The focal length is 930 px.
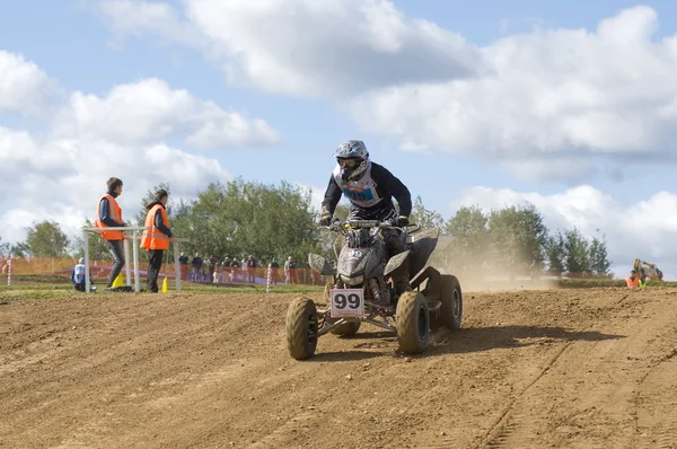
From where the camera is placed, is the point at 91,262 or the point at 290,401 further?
the point at 91,262

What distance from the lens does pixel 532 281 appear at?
4081cm

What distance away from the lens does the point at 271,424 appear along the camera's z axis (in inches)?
348

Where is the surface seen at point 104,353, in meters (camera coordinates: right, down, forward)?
(-3.21, 1.77, 12.73)

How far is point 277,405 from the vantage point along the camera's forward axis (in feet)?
31.0

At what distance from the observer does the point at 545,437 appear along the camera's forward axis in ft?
25.6

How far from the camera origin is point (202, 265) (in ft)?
167

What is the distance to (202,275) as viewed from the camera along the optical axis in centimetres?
4781

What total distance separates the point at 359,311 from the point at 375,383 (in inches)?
50.2

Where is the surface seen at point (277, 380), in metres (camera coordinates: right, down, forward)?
(-0.69, 1.75, 10.38)

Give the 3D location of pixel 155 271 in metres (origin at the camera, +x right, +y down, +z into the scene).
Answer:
(-3.68, 0.94, 18.64)

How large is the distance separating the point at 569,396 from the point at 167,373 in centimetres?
490

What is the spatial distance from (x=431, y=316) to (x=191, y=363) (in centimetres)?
319

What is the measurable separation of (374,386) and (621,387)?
248 cm

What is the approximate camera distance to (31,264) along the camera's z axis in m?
51.0

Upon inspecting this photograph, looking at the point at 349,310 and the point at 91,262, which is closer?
the point at 349,310

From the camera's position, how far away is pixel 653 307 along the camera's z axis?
13195 mm

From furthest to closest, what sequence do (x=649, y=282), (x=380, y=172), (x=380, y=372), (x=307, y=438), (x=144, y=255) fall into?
(x=144, y=255) → (x=649, y=282) → (x=380, y=172) → (x=380, y=372) → (x=307, y=438)

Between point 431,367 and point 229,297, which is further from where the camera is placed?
point 229,297

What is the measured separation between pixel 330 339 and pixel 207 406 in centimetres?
321

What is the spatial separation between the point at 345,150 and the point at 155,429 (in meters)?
4.41

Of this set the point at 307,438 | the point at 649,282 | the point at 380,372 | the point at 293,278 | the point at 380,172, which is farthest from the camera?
the point at 293,278

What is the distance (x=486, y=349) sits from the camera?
11.1 m
